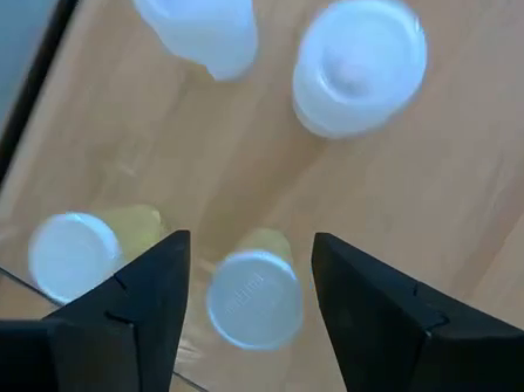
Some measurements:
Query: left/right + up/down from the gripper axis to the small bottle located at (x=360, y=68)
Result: Go 2.7 cm to the right and 5.0 cm up.
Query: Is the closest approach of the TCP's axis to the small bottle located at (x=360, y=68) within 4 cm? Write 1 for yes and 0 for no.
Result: 0
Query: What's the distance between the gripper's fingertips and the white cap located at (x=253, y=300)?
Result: About 1.4 cm straight-line.
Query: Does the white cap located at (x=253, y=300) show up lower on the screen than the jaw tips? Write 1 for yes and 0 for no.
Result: 1.
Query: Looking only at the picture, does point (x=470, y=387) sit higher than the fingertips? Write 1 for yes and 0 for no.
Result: 0.
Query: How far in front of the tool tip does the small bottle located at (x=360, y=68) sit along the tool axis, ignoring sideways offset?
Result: 0.6 cm along the approach axis.
